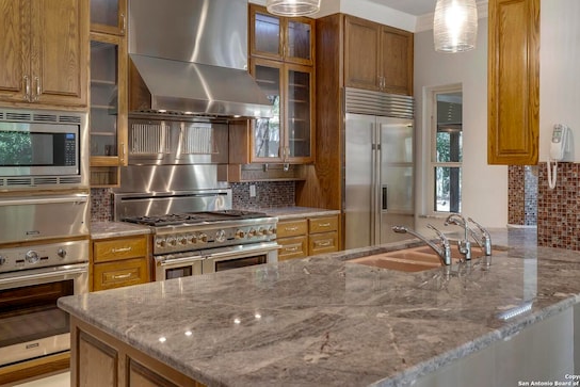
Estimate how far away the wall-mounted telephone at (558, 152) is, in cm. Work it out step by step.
Edges: (564, 124), (551, 190)
True span across the view ≈ 33.9 cm
Span in the image = √((564 - 551)² + (190 - 124)²) = 67 px
Focal length ≈ 540 px
Distance from the camera = focal length × true span / span in the image = 540 × 33.9 / 67 = 273.2 cm
